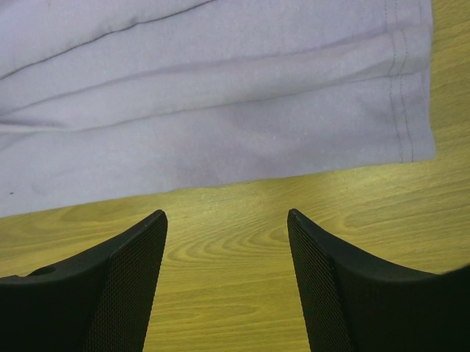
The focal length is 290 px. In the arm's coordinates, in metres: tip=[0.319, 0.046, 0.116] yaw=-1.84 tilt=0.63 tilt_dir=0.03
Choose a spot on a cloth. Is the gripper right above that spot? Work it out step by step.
Cloth: at (131, 98)
Where the gripper would land: (254, 169)
Gap right in the picture ≈ -0.108 m
Gap up in the picture ≈ 0.059 m
Picture right, in the arm's axes = (cos(yaw), sin(yaw)) = (cos(-1.84), sin(-1.84)) = (-0.266, -0.964)
Picture up, in the arm's axes = (-sin(yaw), cos(yaw)) = (0.964, -0.266)
Move = gap right · picture right + gap up · picture up = -0.108 · (-0.266, -0.964) + 0.059 · (0.964, -0.266) = (0.086, 0.088) m
New position = tip + move = (0.319, 0.046) + (0.086, 0.088) = (0.405, 0.134) m
Length of the move = √(0.086² + 0.088²) = 0.123 m
Lined up (within 0.02 m)? 0.123 ≥ 0.02, so no
